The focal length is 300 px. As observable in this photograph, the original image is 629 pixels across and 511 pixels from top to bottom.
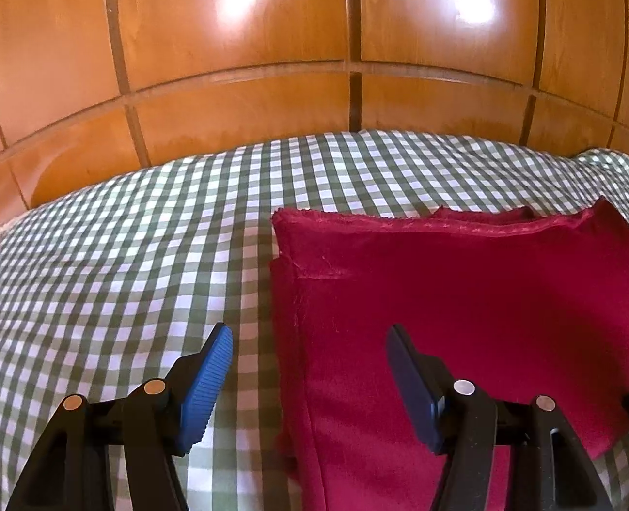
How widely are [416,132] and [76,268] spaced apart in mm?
552

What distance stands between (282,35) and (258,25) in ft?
0.135

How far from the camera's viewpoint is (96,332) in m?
0.208

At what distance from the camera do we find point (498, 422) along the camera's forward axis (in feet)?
0.198

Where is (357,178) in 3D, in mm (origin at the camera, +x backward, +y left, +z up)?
(-365, -55, 98)

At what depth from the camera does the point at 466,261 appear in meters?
0.218

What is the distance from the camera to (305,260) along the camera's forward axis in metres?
0.208

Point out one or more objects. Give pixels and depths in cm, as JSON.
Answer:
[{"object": "green-checked bed", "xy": [107, 270], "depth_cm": 26.6}]

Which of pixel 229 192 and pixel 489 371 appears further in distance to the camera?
pixel 229 192

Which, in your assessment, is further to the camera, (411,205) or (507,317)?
(411,205)

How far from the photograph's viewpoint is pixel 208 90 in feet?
1.327

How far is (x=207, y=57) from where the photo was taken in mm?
368

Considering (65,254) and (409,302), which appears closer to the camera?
(409,302)

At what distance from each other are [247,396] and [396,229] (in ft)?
0.553

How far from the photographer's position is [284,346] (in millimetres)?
172

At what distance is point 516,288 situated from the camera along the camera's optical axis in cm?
19.7

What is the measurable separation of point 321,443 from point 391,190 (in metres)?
0.291

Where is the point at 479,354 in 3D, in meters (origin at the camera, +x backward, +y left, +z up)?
(-0.160, -0.105, -0.063)
